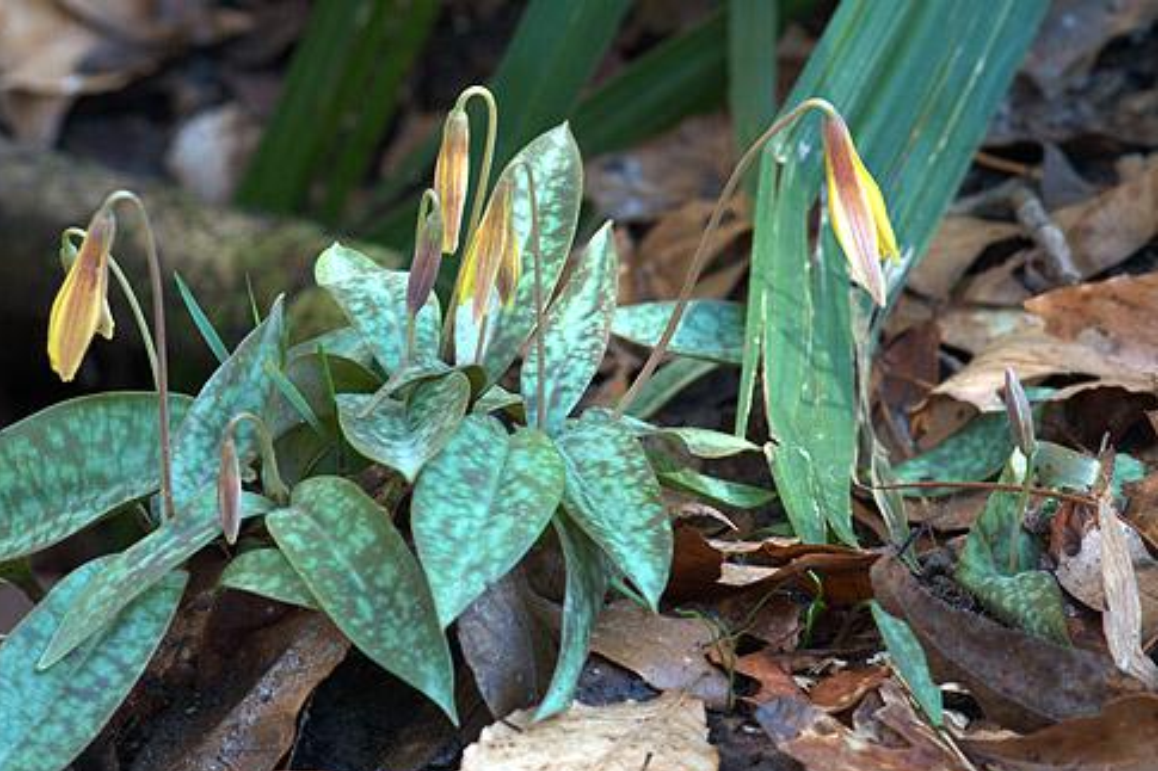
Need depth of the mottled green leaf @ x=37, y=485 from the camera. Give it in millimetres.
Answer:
About 803 millimetres from the camera.
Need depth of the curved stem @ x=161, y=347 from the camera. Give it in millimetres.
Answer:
About 745 millimetres from the camera.
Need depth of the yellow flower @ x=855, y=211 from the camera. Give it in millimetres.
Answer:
About 745 millimetres from the camera.
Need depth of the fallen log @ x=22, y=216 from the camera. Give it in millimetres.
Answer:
About 1433 millimetres from the camera.
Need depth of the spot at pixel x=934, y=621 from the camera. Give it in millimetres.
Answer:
About 771 millimetres from the camera.
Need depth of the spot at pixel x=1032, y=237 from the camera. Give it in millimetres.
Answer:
About 1033 millimetres from the camera.
